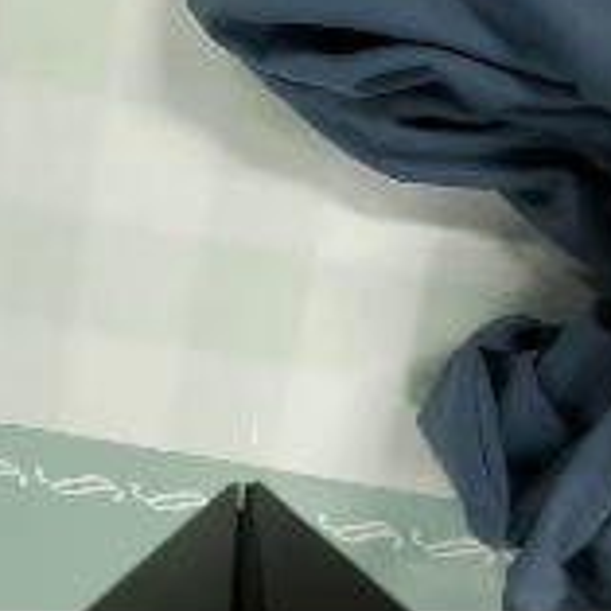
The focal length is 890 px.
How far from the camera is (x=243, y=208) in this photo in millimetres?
315

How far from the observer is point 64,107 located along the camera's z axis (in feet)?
0.987

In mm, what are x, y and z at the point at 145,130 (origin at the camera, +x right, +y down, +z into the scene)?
(-55, -60, 305)

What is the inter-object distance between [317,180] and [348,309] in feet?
0.160

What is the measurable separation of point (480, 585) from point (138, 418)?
0.498 ft

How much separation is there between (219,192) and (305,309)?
53 mm

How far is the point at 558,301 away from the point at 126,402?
163 millimetres

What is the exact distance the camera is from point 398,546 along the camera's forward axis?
351mm

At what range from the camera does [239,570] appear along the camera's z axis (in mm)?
166

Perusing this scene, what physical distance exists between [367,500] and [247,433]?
0.055 metres

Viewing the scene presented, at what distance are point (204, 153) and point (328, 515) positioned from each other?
0.146m

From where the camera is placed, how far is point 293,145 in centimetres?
31.1

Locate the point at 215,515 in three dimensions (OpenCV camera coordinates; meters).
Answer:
(-0.017, 0.041, 0.170)

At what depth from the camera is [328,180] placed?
31.9 centimetres

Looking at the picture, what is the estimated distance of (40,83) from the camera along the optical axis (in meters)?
0.298

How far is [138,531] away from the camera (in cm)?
34.1

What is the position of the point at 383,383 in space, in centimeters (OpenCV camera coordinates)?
(2.9, 2.9, 33.9)

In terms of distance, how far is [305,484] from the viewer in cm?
34.1
